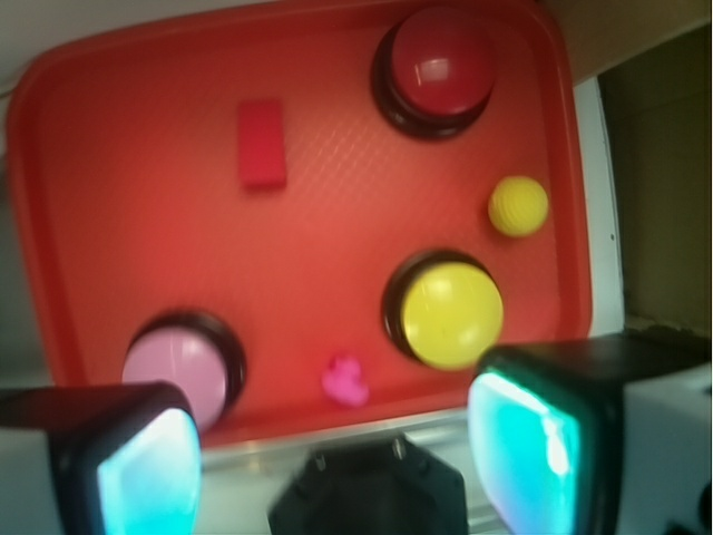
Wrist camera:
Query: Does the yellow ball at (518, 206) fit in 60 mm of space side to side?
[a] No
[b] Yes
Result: [b]
